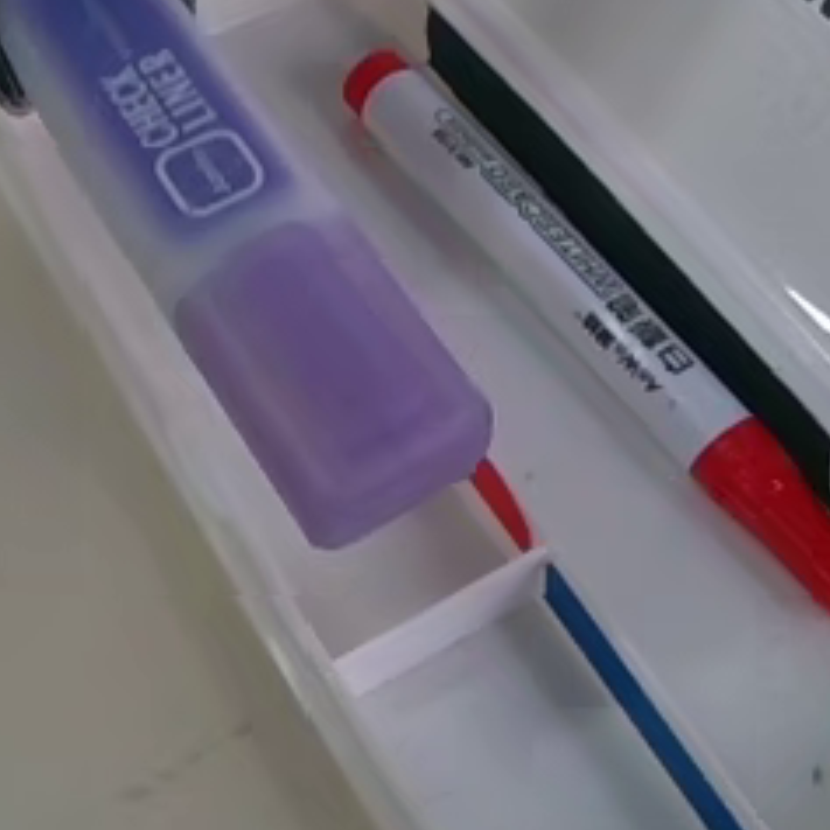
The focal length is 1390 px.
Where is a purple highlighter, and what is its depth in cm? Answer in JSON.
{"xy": [334, 383], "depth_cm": 16.1}
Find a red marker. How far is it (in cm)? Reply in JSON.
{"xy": [429, 138], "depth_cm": 24.9}
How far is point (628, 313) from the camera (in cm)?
22.7
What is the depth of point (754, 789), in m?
0.19
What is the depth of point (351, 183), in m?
0.25
